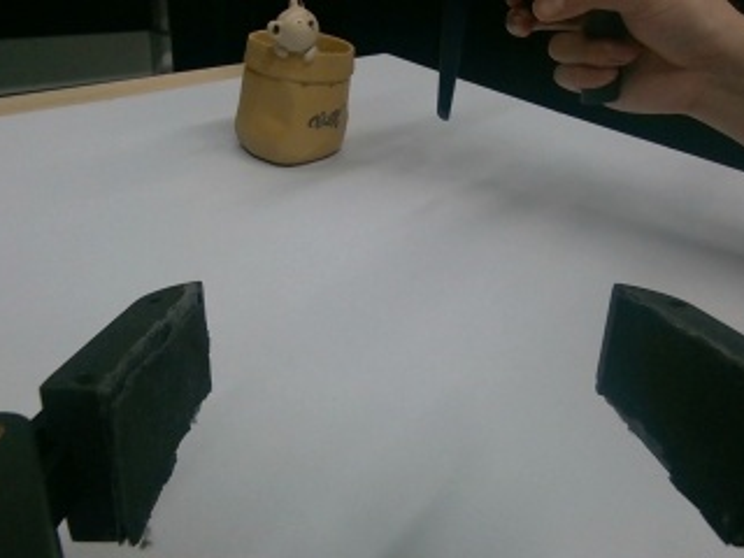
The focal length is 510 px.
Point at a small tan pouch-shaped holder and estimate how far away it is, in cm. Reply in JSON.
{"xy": [289, 124], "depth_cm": 34.4}
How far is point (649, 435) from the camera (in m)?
0.09
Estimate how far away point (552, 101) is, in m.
0.62
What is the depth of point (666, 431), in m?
0.08
